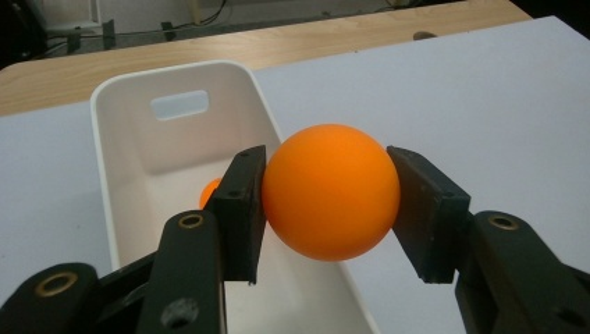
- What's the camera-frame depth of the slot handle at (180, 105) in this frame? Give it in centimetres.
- 30.6 cm
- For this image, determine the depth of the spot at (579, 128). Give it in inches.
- 14.2 in
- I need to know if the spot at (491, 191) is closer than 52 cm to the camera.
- yes
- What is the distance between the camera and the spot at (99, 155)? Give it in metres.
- 0.155 m
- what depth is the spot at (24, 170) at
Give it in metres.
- 0.251 m
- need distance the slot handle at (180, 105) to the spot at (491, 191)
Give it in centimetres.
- 32.2 cm
